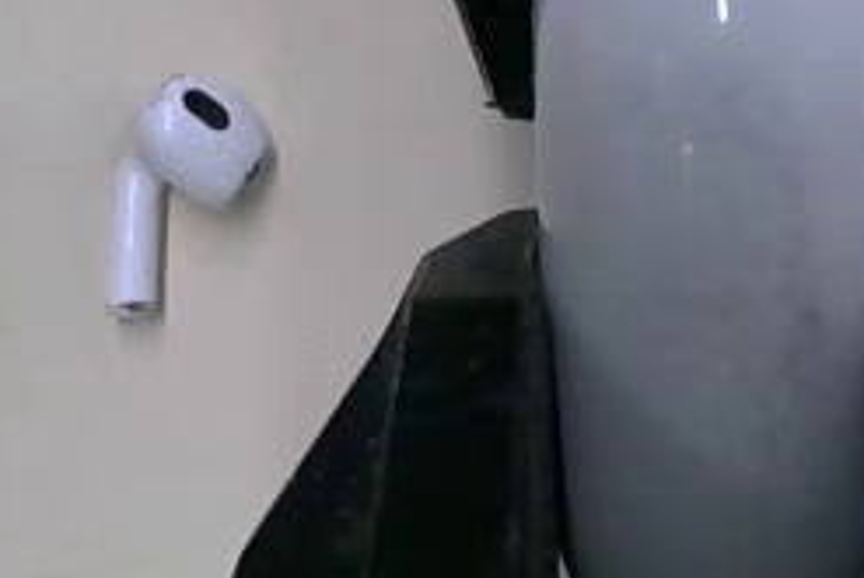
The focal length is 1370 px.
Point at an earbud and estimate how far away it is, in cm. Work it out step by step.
Position in the image: (204, 145)
Opposite edges: (110, 263), (237, 92)
Size in pixels = √((237 − 110)² + (263 − 92)²) = 213 px
Physical size ≈ 2.6 cm
Depth = focal length × physical size / size in pixels = 1370 × 2.6 / 213 = 16.7 cm
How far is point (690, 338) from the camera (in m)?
0.072
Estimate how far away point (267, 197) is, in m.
0.175
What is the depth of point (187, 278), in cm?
17.1
